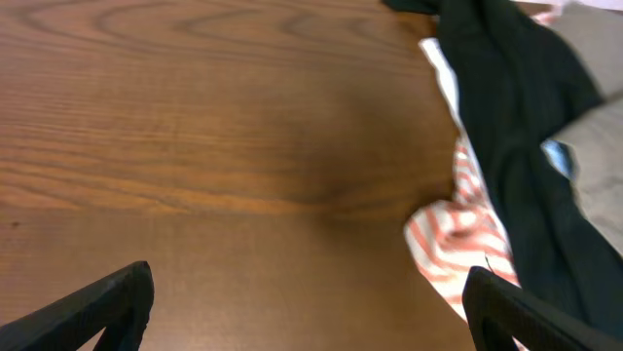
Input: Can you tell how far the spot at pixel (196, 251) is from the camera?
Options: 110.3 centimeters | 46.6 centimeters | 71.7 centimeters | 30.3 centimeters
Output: 30.3 centimeters
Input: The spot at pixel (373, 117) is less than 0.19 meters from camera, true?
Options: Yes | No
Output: No
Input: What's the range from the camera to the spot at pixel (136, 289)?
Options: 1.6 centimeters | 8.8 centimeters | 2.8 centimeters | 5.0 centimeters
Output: 8.8 centimeters
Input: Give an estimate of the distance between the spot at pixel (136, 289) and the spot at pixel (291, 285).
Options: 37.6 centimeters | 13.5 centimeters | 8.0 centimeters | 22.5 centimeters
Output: 22.5 centimeters
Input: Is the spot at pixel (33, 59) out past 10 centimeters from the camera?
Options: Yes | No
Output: Yes
